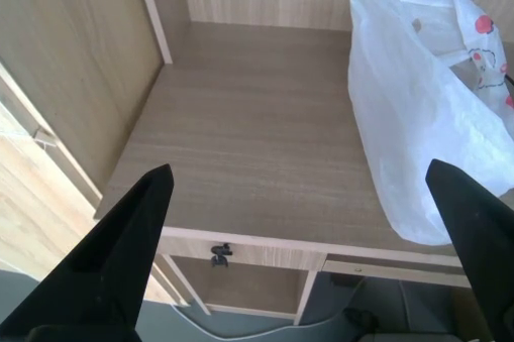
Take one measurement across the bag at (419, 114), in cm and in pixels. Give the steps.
True size ≈ 19.0 cm
Edges: (361, 134), (506, 87)
Apparent size = √((506 − 361)² + (134 − 87)²) = 152 px
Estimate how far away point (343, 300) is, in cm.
104.4
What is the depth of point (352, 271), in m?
0.523
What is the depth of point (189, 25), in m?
0.658
